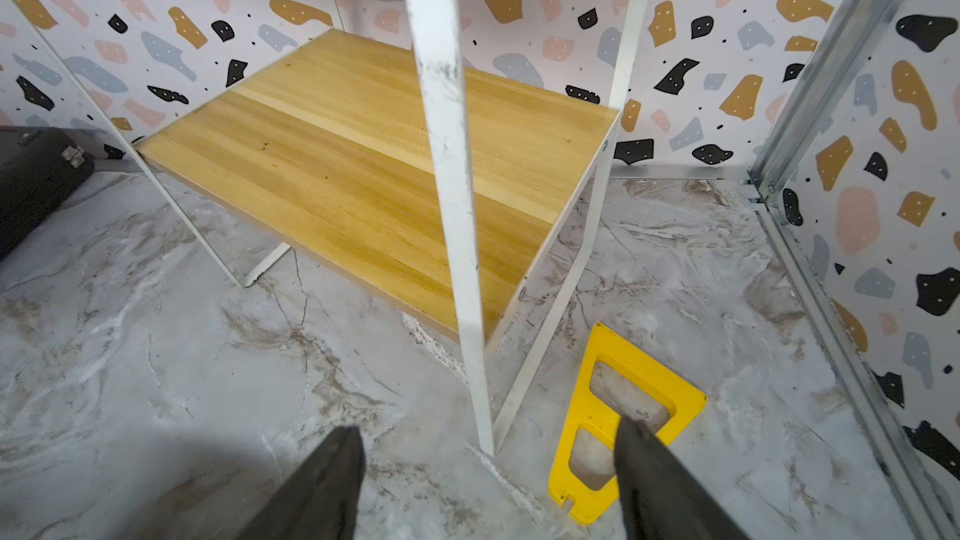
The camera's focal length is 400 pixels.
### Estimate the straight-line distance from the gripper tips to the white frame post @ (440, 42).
8.6 cm.

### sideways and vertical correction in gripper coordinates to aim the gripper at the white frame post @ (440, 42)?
Left 1.1 cm / up 8.1 cm.

